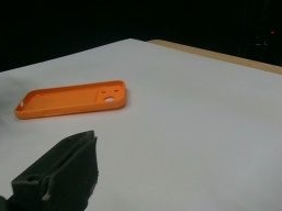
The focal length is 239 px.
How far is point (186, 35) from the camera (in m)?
1.66
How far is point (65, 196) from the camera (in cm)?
7.1
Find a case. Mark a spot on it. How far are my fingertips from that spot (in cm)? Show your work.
Where the fingertips would meet: at (188, 144), depth ~ 11.2 cm
Case: at (71, 99), depth ~ 36.6 cm
Forward = object depth - fingertip depth = 36.6 - 11.2 = 25.4 cm
Right of the fingertips ~ -15.9 cm
Down from the fingertips ~ -5.5 cm
Straight-line distance = sqrt(forward**2 + right**2 + down**2) = sqrt(25.4**2 + (-15.9)**2 + (-5.5)**2) = 30.5 cm
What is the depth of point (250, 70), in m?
0.45
